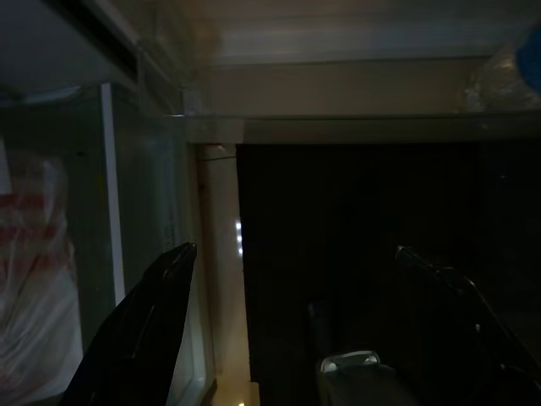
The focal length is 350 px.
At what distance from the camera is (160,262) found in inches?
3.72

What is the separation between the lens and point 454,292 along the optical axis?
0.267 feet

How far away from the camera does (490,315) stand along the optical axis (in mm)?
75

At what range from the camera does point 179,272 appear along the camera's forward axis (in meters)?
0.09

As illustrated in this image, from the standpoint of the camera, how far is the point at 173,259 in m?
0.10

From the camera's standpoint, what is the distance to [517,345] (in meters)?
0.07

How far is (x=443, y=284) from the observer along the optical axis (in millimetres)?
85
